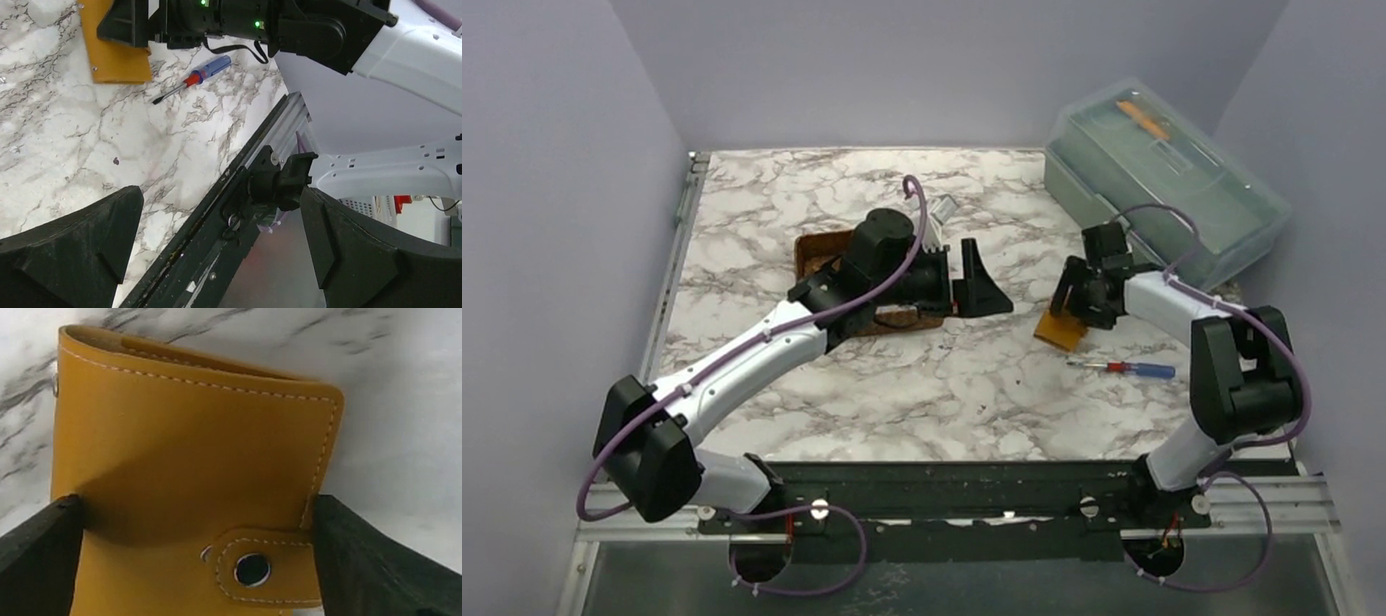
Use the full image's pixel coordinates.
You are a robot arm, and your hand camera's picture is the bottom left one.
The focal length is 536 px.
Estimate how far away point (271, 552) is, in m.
0.143
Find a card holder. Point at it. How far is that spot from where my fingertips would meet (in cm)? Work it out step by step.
Where the fingertips would meet: pixel (200, 509), depth ~ 14.9 cm
Card holder: pixel (190, 448), depth ~ 13.3 cm
Ahead = object depth - fingertip depth = 13.3 - 14.9 = -1.6 cm
Right of the fingertips ~ -0.2 cm
Down from the fingertips ~ -1.7 cm
Distance = sqrt(ahead**2 + right**2 + down**2) = sqrt((-1.6)**2 + (-0.2)**2 + (-1.7)**2) = 2.3 cm
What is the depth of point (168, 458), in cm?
13.5
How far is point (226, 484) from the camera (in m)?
0.137
